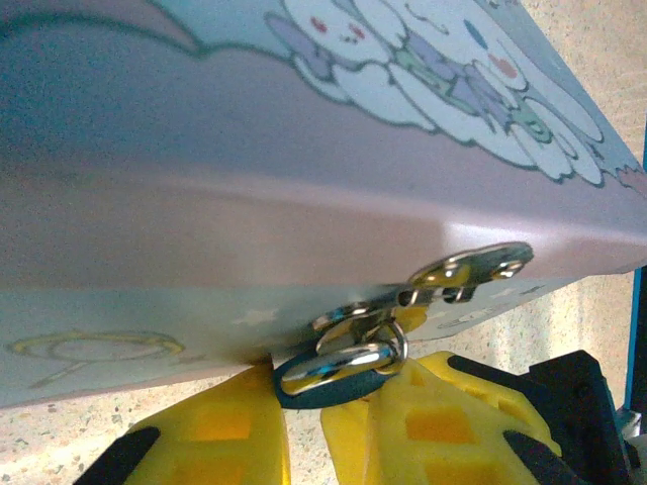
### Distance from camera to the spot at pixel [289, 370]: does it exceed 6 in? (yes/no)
no

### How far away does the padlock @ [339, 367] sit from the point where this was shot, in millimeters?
68 mm

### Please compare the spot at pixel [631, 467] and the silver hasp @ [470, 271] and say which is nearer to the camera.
the silver hasp @ [470, 271]

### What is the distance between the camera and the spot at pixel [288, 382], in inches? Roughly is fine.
3 in

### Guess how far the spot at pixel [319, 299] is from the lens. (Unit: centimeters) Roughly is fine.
6 cm

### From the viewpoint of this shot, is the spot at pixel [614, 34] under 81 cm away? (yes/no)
yes

